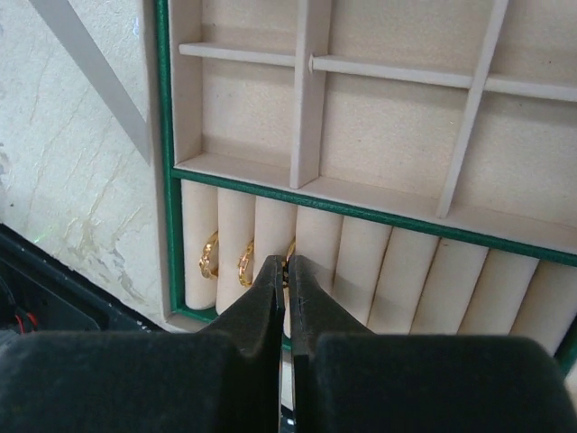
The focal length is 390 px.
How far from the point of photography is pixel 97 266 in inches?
10.69

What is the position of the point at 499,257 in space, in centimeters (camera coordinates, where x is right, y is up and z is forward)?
(6.5, -1.3, 12.0)

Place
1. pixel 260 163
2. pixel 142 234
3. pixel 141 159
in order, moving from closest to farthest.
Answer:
pixel 260 163
pixel 141 159
pixel 142 234

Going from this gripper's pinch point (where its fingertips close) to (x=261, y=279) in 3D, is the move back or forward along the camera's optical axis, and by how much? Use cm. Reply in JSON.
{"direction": "back", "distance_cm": 3.4}

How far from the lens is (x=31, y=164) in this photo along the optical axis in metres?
0.256

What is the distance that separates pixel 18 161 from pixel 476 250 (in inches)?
10.99

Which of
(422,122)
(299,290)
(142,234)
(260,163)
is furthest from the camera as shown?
(142,234)

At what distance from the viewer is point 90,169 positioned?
0.785 ft

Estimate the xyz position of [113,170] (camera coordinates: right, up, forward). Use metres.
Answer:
(-0.104, 0.028, 0.233)

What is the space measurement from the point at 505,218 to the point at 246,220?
8.8 cm

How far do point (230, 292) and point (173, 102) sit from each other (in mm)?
78

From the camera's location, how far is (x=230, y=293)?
16.3 cm

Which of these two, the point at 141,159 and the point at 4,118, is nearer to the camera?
the point at 141,159

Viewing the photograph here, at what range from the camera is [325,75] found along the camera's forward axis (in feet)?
0.420

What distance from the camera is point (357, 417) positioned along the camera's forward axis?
1.16 inches

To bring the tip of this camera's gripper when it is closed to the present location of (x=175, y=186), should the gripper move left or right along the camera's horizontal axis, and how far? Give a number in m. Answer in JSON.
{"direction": "left", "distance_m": 0.042}

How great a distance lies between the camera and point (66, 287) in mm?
288

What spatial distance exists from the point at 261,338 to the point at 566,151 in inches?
4.21

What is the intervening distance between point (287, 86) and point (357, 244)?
6.0 cm

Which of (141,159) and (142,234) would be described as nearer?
(141,159)

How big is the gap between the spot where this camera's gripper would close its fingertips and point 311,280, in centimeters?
3.6

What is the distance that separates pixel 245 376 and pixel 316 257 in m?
0.099

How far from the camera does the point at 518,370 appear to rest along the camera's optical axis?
0.031 metres

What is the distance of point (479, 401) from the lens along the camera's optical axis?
1.18 inches

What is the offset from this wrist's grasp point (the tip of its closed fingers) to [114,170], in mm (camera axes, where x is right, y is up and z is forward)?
(-103, 45, 84)

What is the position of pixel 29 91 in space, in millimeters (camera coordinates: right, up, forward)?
(-154, 74, 233)

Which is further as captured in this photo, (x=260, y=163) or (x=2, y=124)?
(x=2, y=124)
